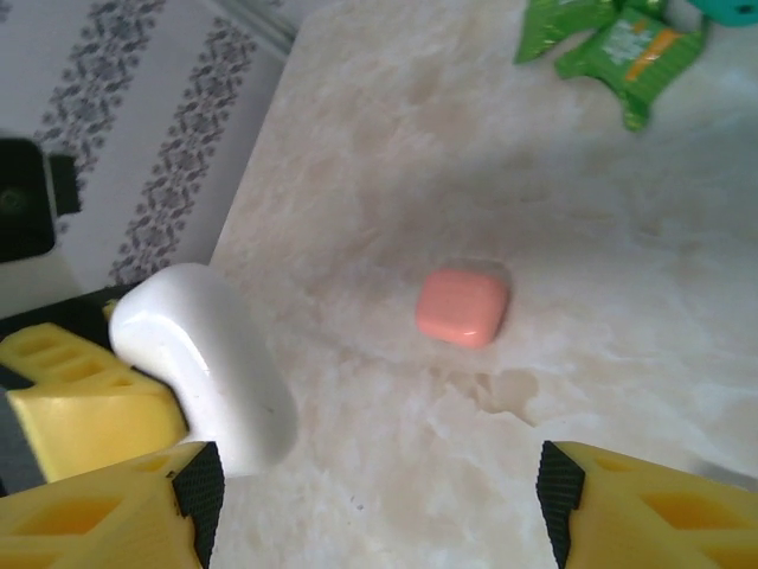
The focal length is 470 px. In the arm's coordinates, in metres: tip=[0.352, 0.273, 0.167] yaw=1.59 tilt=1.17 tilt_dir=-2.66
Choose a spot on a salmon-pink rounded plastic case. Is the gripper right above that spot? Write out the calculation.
Salmon-pink rounded plastic case: pixel (462, 306)
Going straight down, the gripper lands at: (658, 507)
Error right in the image ≈ -0.067 m
Error up in the image ≈ 0.108 m
Image right, in the arm's axes = (cos(yaw), sin(yaw)) = (cos(1.59), sin(1.59)) = (-0.019, 1.000)
Image up, in the arm's axes = (-sin(yaw), cos(yaw)) = (-1.000, -0.019)
Move = error right · image right + error up · image up = -0.067 · (-0.019, 1.000) + 0.108 · (-1.000, -0.019) = (-0.107, -0.069) m
Target = tip + move = (0.352, 0.273) + (-0.107, -0.069) = (0.245, 0.204) m
Distance to move = √((-0.107)² + (-0.069)²) = 0.127 m
Lined up (within 0.02 m)? 0.127 ≥ 0.02, so no
